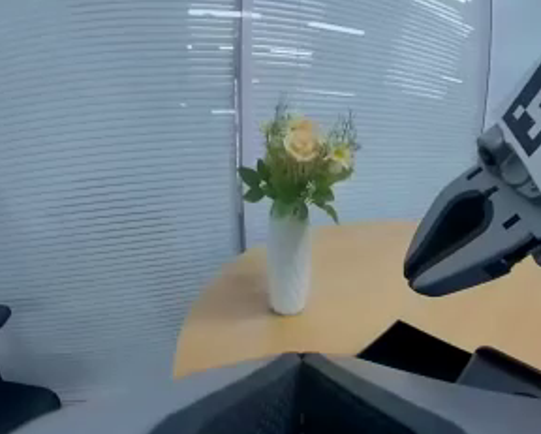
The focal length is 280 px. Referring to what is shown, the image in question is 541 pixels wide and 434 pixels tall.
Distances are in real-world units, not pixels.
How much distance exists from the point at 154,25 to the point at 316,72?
1.616 feet

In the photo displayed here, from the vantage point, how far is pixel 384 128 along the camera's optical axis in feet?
3.132

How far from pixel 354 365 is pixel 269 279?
362 mm

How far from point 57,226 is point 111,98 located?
0.409 m

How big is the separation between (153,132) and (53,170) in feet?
1.017

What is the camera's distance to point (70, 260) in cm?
79.9

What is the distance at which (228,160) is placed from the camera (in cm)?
85.2

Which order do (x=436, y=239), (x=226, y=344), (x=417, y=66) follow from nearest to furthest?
(x=436, y=239)
(x=226, y=344)
(x=417, y=66)

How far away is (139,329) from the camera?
941mm

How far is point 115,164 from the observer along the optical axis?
29.91 inches

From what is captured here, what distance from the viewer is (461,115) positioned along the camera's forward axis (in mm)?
1040

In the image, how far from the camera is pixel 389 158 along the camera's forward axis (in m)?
1.006

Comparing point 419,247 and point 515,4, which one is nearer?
point 419,247

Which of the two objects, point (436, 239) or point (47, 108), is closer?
point (436, 239)

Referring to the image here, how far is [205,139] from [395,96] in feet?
2.250

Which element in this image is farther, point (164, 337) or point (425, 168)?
point (425, 168)

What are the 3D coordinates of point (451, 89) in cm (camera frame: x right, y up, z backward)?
(74.6, 53.9, -98.2)

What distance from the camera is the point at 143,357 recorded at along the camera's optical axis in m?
0.979

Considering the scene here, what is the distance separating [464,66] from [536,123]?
3.983 ft

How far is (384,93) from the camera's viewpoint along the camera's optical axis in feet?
2.982

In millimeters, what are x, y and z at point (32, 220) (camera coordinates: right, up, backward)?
(-716, -12, -730)

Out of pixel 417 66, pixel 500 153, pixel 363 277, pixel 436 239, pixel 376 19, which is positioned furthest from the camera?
pixel 417 66

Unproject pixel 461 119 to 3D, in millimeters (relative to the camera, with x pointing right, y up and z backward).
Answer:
(829, 434, -1046)
